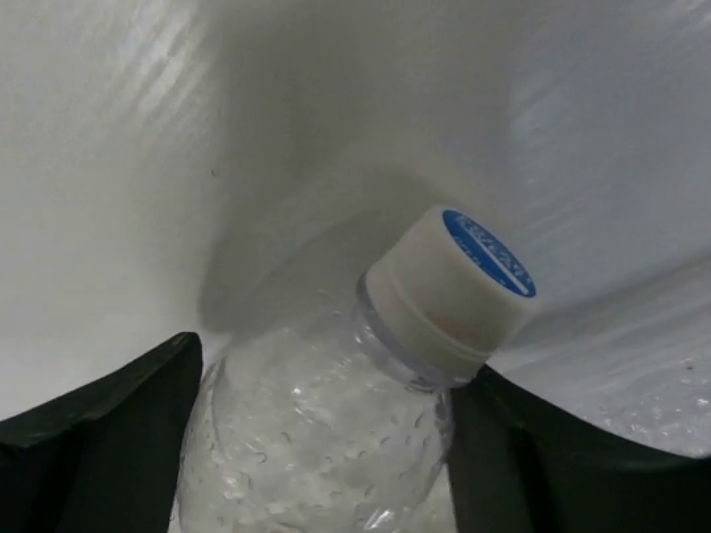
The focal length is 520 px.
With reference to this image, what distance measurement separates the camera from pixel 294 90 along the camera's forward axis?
0.109 m

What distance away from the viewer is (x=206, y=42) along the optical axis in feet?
0.341

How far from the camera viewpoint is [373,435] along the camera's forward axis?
4.38 inches

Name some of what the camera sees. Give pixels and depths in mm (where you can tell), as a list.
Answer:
- white cap (451, 285): 98 mm
- clear crinkled bottle (311, 456)

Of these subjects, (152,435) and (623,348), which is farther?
(623,348)

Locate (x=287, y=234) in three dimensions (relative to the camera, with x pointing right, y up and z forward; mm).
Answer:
(-17, 8, 132)

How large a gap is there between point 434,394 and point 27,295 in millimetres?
122

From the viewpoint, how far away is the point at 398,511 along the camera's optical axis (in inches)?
4.58

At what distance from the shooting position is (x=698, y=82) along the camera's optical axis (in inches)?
4.13

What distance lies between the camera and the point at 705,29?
0.099 metres

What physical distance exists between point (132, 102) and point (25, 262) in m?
0.063

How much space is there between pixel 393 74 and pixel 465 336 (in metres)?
0.054

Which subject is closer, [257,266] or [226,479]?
[226,479]

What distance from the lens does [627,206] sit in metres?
0.123

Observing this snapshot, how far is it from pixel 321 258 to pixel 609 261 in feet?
0.239

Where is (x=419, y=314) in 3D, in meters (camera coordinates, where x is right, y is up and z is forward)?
(0.012, -0.009, 0.100)

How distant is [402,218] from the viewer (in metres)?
0.128

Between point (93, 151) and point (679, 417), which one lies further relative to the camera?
point (679, 417)
